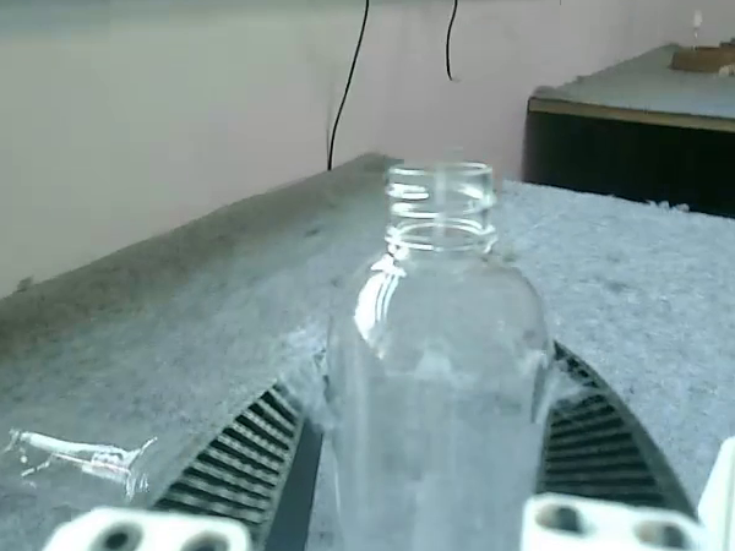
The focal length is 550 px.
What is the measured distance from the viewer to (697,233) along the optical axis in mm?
567

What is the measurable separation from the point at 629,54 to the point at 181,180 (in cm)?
149.9

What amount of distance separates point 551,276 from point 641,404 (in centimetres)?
17.5

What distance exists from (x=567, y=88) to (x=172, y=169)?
3.377 ft

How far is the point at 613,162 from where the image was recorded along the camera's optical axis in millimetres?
1622

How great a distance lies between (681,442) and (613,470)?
0.257 metres

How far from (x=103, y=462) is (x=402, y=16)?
26.15 inches

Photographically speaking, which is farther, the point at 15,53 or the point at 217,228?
the point at 217,228

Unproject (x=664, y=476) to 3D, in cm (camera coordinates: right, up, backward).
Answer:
(4.5, -3.1, -8.5)

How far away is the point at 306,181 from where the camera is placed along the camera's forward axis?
68.8cm

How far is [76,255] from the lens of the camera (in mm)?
479

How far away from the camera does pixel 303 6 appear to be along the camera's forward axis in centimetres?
60.7

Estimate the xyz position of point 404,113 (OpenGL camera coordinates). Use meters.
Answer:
(0.054, 0.237, -0.806)

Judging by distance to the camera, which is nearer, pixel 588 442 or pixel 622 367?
pixel 588 442

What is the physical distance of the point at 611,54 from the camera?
145.3 cm

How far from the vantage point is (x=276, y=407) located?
0.358 feet

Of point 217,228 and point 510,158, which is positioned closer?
point 217,228

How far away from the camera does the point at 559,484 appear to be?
89 mm

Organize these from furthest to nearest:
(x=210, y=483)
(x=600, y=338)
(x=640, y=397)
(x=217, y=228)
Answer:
1. (x=217, y=228)
2. (x=600, y=338)
3. (x=640, y=397)
4. (x=210, y=483)

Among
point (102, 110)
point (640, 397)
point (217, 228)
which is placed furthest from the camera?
point (217, 228)

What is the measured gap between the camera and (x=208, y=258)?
21.30 inches

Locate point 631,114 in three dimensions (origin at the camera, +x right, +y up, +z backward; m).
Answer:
(0.556, 0.339, -1.173)

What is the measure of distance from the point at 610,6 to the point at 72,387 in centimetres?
145.5
